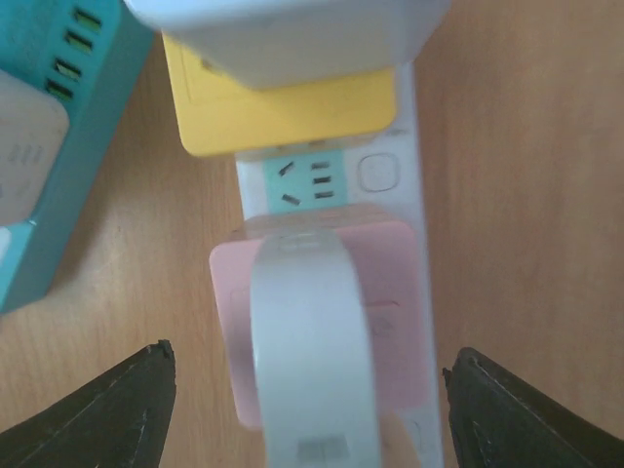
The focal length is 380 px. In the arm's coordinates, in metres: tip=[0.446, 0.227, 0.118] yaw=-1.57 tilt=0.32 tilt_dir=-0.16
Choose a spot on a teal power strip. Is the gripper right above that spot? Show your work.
Teal power strip: pixel (81, 51)
Going straight down, the gripper lands at: (301, 269)
Error right in the image: about -0.090 m
Error up in the image: about 0.098 m
Image right, in the arm's axes = (cos(yaw), sin(yaw)) = (cos(-1.57), sin(-1.57)) = (0.001, -1.000)
Image up, in the arm's axes = (-sin(yaw), cos(yaw)) = (1.000, 0.001)
Move = error right * image right + error up * image up = -0.090 * (0.001, -1.000) + 0.098 * (1.000, 0.001) = (0.098, 0.090) m
Target = tip + move = (0.446, 0.227) + (0.098, 0.090) = (0.544, 0.317) m
Distance to move = sqrt(0.098^2 + 0.090^2) = 0.133 m
Lined up (within 0.02 m)? 0.133 >= 0.02, so no
